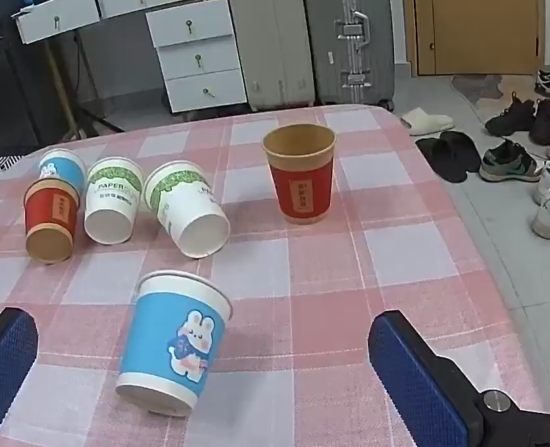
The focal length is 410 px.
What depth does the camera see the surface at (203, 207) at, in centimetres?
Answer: 36.6
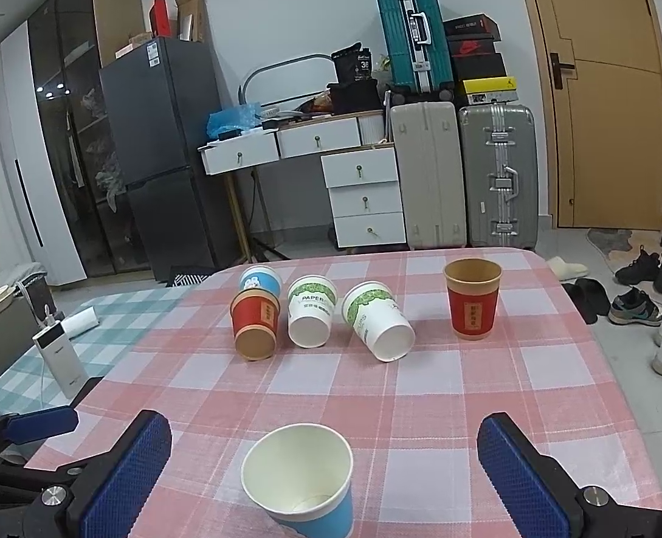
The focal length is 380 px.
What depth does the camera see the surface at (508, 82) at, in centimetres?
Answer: 147.5
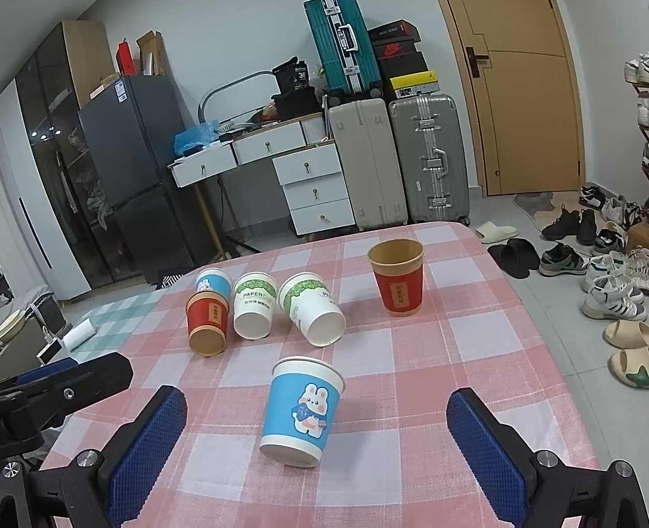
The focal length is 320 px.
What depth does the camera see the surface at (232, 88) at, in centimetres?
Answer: 186.5
